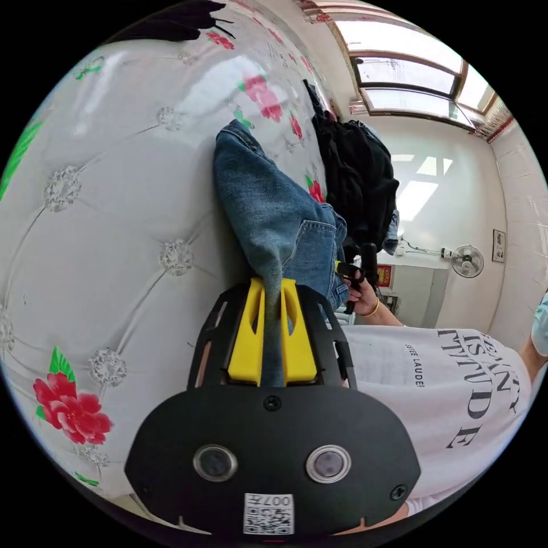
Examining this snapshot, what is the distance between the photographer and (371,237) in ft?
2.637

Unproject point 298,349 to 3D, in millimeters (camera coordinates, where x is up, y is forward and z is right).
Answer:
(-34, 71, 11)

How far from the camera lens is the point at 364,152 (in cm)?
60.5

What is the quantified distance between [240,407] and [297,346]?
0.039m

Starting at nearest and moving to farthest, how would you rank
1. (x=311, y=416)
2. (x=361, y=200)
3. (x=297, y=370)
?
(x=311, y=416) → (x=297, y=370) → (x=361, y=200)

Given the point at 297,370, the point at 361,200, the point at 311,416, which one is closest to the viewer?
the point at 311,416

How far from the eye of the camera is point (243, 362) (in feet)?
0.214

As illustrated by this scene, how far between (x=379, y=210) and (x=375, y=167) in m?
0.243

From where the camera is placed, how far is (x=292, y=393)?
0.160 feet

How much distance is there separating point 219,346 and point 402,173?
9.526ft

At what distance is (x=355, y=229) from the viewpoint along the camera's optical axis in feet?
2.554

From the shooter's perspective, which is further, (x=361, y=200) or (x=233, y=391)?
(x=361, y=200)

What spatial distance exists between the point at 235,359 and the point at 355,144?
3.342ft

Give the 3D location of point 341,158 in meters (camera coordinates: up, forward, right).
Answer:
(0.628, 0.672, 0.345)

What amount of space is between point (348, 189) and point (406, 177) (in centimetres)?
209.6

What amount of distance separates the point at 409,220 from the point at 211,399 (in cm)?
279.4

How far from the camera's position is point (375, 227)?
2.526 ft

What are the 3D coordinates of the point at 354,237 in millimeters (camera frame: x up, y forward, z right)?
(231, 833, 447)

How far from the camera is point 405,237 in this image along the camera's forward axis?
1894 mm

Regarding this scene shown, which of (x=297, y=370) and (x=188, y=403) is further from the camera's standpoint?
(x=297, y=370)

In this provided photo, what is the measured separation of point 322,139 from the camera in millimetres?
592

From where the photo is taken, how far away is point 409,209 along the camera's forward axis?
1.739 m
